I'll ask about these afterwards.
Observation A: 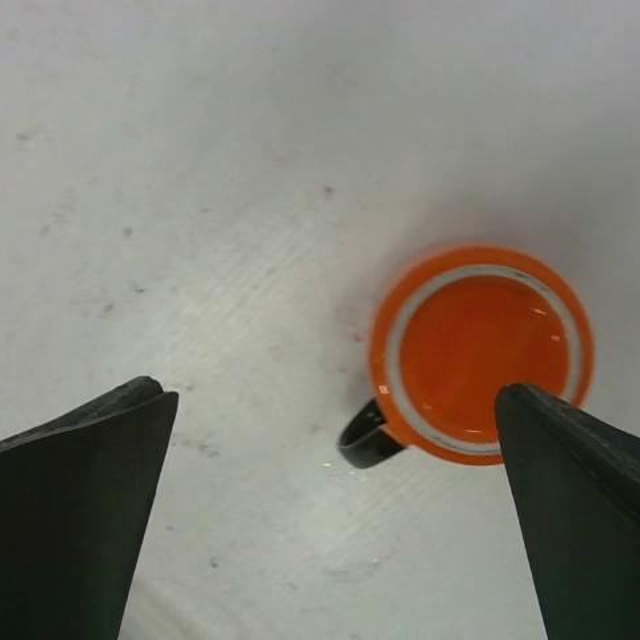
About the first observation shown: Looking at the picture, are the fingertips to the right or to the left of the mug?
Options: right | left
left
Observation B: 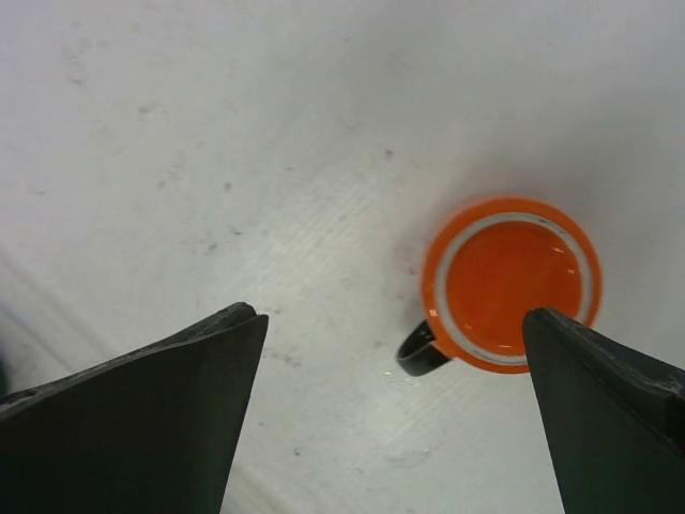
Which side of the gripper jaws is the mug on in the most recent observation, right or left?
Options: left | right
right
